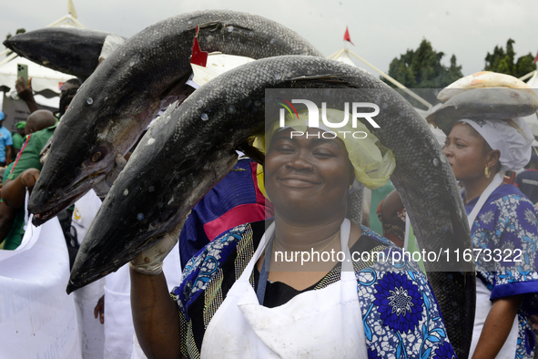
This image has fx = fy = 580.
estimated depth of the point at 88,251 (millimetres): 1125
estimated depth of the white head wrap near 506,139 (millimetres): 1790
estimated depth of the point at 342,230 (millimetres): 1293
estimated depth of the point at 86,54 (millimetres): 1678
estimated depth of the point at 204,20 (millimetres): 1386
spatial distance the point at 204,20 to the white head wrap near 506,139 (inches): 39.6
